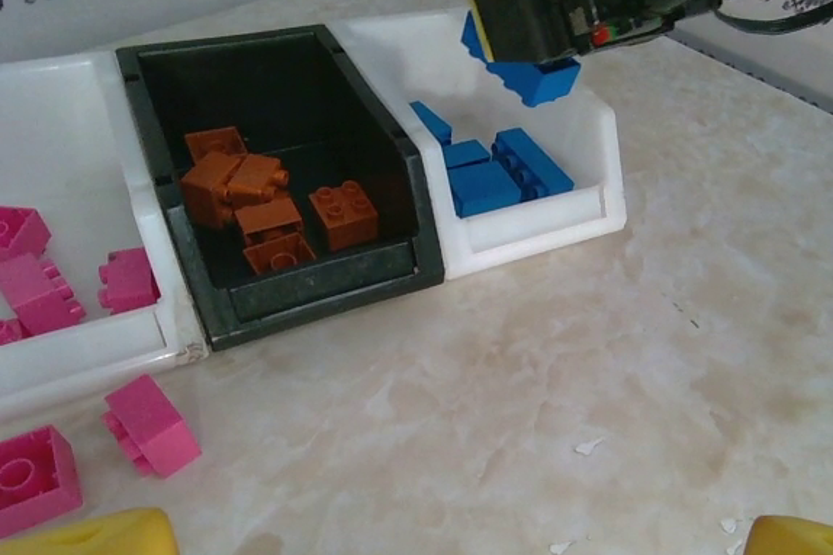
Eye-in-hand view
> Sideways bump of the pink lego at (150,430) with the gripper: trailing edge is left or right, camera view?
right
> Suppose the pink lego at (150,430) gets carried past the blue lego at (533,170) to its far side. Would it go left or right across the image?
right
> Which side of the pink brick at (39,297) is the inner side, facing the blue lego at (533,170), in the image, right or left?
right
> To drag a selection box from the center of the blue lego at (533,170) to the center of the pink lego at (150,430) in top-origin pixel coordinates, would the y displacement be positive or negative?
positive
